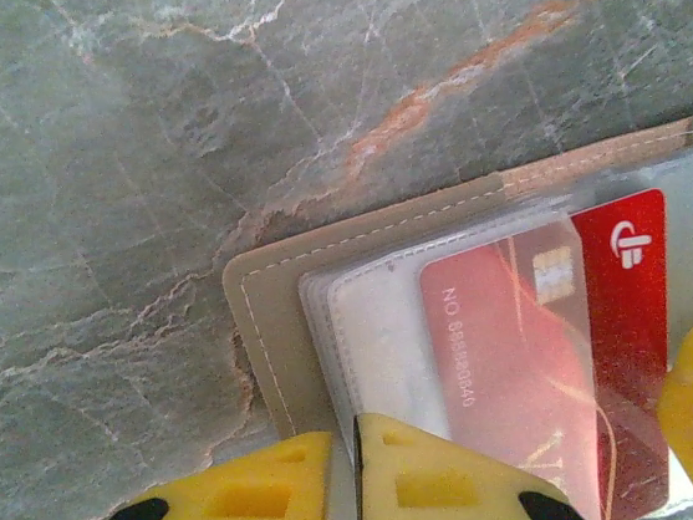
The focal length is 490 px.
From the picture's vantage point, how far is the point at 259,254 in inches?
3.74

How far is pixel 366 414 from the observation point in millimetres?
89

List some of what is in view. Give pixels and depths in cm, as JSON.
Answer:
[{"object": "red credit card", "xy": [623, 320], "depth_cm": 10.6}]

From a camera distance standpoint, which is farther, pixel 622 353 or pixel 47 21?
pixel 622 353

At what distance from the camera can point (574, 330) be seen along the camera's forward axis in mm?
104

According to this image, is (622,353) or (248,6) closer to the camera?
(248,6)

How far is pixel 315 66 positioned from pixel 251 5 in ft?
0.047

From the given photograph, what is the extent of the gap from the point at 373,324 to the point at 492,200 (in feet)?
0.120

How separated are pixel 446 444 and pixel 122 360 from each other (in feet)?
0.206

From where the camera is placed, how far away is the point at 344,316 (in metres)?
0.089

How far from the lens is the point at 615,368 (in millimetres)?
109

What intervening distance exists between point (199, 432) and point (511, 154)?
88 millimetres

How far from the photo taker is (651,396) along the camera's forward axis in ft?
0.367

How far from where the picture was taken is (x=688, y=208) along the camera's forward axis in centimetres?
10.4

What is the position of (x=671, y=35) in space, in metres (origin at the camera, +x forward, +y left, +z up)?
(0.102, -0.068, 0.047)

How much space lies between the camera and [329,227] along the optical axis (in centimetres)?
9.6

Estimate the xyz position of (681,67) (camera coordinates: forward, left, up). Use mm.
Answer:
(105, -72, 41)
